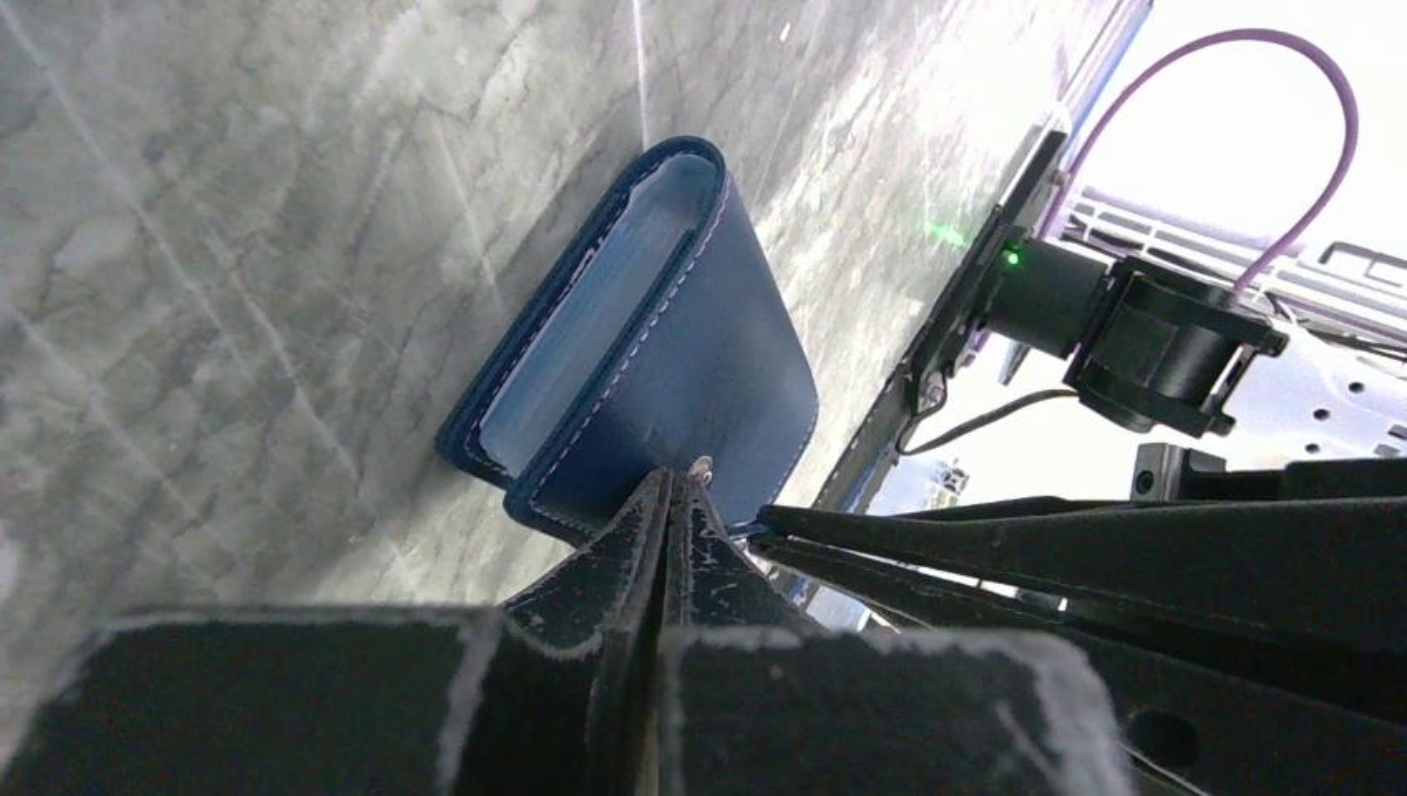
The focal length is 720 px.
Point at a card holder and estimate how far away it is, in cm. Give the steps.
Pixel: (642, 377)
Endpoints: (556, 535), (759, 248)
Apparent size = sqrt((759 - 556)^2 + (535 - 248)^2) = 352 px
Actual size ≈ 6.7 cm
Depth = focal length * actual size / apparent size = 720 * 6.7 / 352 = 13.7 cm
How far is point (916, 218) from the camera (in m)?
0.300
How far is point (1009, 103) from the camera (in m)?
0.342
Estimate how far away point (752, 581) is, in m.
0.088
